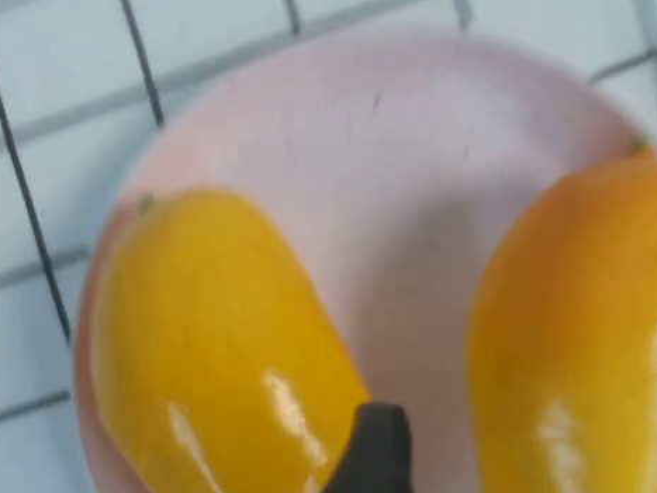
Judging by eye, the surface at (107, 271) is 0.22m from the camera.
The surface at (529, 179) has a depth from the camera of 0.25m.
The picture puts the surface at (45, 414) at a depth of 0.28m.
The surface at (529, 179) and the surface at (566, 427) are 0.08m apart.
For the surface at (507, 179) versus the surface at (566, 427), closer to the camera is the surface at (566, 427).
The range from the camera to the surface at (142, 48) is 0.27m.
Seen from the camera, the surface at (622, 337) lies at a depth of 0.19m.
